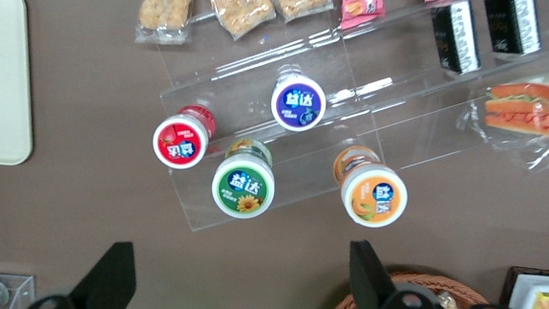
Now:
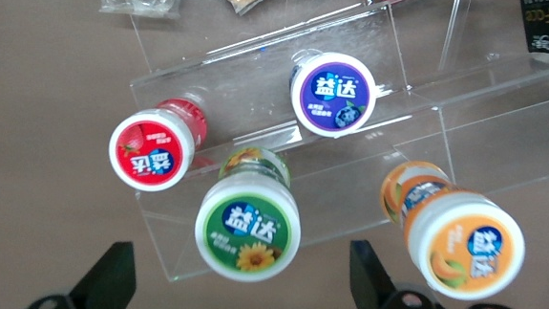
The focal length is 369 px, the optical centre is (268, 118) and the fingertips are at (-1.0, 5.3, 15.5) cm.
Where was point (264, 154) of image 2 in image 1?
[255, 143]
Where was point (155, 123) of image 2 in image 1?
[182, 124]
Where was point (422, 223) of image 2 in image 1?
[347, 182]
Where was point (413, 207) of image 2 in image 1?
[345, 173]
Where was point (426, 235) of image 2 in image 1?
[348, 189]
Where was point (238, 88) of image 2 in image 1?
[237, 97]
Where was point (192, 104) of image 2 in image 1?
[204, 109]
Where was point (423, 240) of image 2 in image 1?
[347, 192]
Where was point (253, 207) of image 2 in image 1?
[246, 173]
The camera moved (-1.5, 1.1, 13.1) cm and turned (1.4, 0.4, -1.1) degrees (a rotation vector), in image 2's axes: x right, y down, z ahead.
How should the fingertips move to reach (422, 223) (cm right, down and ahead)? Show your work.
Match in image 1: (347, 182)
Lens distortion: small
Without the rotation = (347, 182) rotated by (-1.4, -0.4, 1.1) degrees = (343, 193)
Disparity in x = 343 − 422 = -79 px
Pixels from centre = 343 − 268 = 75 px
Depth = (focal length × move right − pixels from centre × move ahead) ÷ disparity = (369 × (-1.5) − 75 × 13.1) ÷ (-79) = (-553.5 − 982.5) ÷ (-79) = -1536 ÷ (-79) = 19.4 cm
Right of the camera = (x − centre x) × depth ÷ focal length = (422 − 268) × 19.4 ÷ 369 = 8.1 cm
Down from the camera = (y − centre y) × depth ÷ focal length = (223 − 118) × 19.4 ÷ 369 = 5.5 cm
From the fingertips = (right, down, depth) − fingertips = (8.1, 5.5, 19.4) − (-1.0, 5.3, 15.5) = (9.1, 0.2, 3.9) cm
Between the fingers? no
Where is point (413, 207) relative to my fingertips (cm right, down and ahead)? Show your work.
Match in image 1: (345, 173)
Lens distortion: small
Without the rotation = (345, 173) rotated by (-1.4, -0.4, 1.1) degrees = (341, 184)
Disparity in x = 341 − 413 = -72 px
Pixels from centre = 341 − 268 = 73 px
Depth = (focal length × move right − pixels from centre × move ahead) ÷ disparity = (369 × (-1.5) − 73 × 13.1) ÷ (-72) = (-553.5 − 956.3) ÷ (-72) = -1509.8 ÷ (-72) = 21.0 cm
Right of the camera = (x − centre x) × depth ÷ focal length = (413 − 268) × 21.0 ÷ 369 = 8.3 cm
Down from the camera = (y − centre y) × depth ÷ focal length = (207 − 118) × 21.0 ÷ 369 = 5.1 cm
From the fingertips = (right, down, depth) − fingertips = (8.3, 5.1, 21.0) − (-1.0, 5.3, 15.5) = (9.3, -0.2, 5.5) cm
Between the fingers? no
